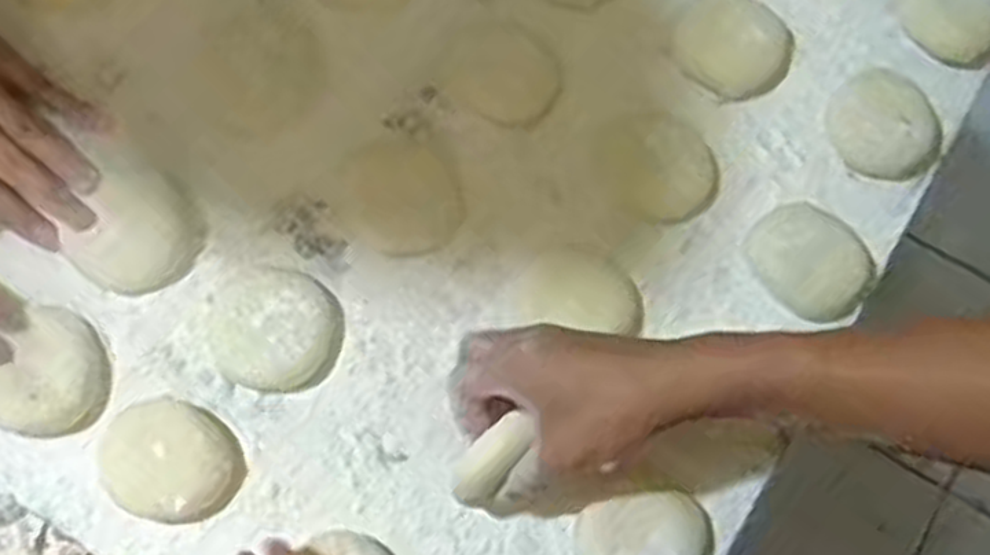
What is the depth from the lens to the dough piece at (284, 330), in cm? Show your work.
Edge pixels: (206, 329), (344, 329)
True span across the view ≈ 7.5 cm
Span in the image = 344 - 206 = 138 px
Focal length ≈ 1040 px
Depth = focal length × true span / span in the image = 1040 × 7.5 / 138 = 56.5 cm
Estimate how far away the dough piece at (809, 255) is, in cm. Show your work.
Edge pixels: (762, 217), (854, 310)
True span across the view ≈ 7.5 cm
Span in the image = √((854 - 762)² + (310 - 217)²) = 131 px
Depth = focal length × true span / span in the image = 1040 × 7.5 / 131 = 59.5 cm
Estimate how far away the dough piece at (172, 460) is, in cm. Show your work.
Edge pixels: (97, 463), (245, 463)
True span across the view ≈ 7.7 cm
Span in the image = 245 - 97 = 148 px
Depth = focal length × true span / span in the image = 1040 × 7.7 / 148 = 54.1 cm
